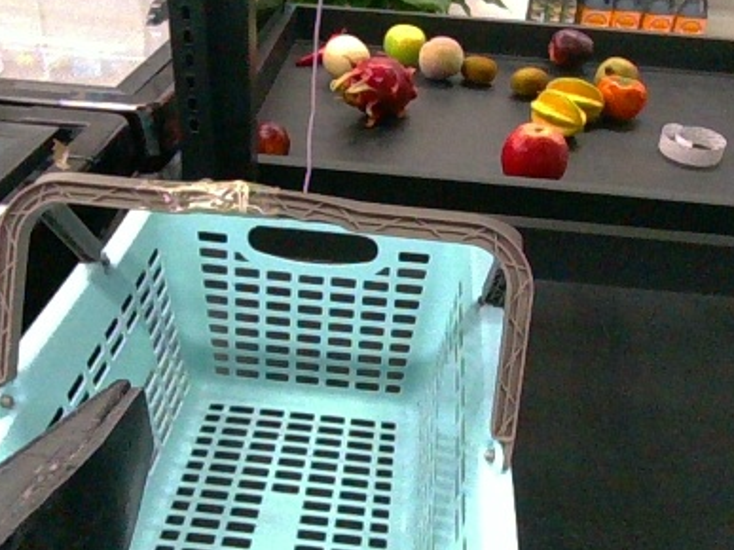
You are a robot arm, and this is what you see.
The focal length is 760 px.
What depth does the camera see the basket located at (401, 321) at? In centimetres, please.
65.7 centimetres
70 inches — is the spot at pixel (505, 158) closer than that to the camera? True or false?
True
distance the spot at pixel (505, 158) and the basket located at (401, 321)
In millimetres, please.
524 millimetres
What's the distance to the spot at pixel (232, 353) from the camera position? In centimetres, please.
69.1 centimetres
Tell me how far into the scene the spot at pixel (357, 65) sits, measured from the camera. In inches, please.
48.8 inches
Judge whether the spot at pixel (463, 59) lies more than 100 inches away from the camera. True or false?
False
